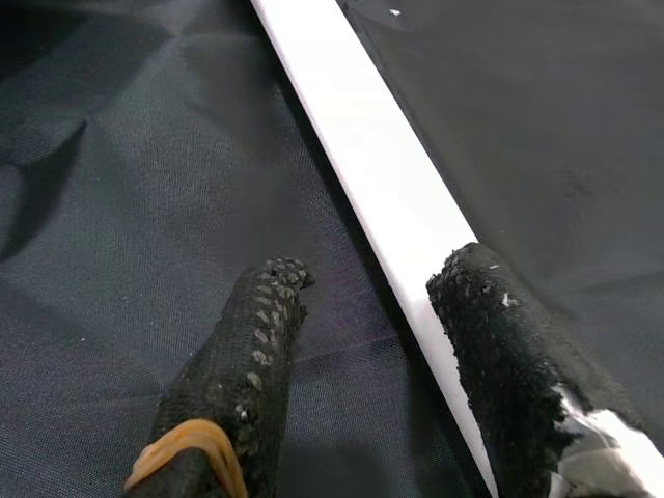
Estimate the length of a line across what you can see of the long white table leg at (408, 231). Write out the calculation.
Real span ≈ 3.0 cm
Endpoints: (373, 249), (458, 208)
Apparent span = sqrt((458 - 373)^2 + (249 - 208)^2) = 94 px
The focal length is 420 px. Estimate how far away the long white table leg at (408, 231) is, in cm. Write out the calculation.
Depth = focal length * real span / apparent span = 420 * 3.0 / 94 = 13.4 cm
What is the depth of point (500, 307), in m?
0.070
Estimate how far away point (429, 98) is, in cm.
17.0
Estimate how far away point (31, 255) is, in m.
0.133
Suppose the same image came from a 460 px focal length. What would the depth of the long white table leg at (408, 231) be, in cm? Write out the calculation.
Depth = focal length * real span / apparent span = 460 * 3.0 / 94 = 14.7 cm
